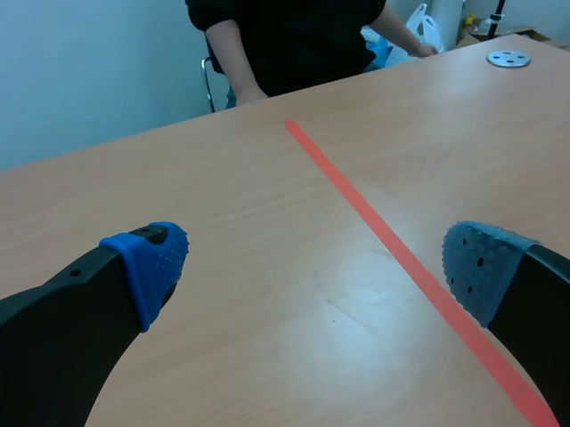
<question>What's the depth to point <340, 378>? Answer in a sentence.</question>
<answer>The depth is 283 mm.</answer>
<question>What's the z-distance of point <427, 40> from the camera? Tell me briefly.</question>
<answer>About 1798 mm from the camera.</answer>
<question>Please tell me the depth of point <94, 414> as seen from the camera. Answer in a sentence.</question>
<answer>It's 277 mm away.</answer>
<question>Which is closer to the camera if you compare point <411, 28> and point <427, 320>? Answer in a sentence.</question>
<answer>That would be point <427, 320>.</answer>
<question>Which sits closer to the camera, point <420, 107> or point <125, 313>, in this frame? Answer in a sentence.</question>
<answer>Point <125, 313> is closest.</answer>
<question>What's the spatial distance between point <340, 378> and point <420, 107>? Tell me briefly.</question>
<answer>Roughly 464 mm in a straight line.</answer>
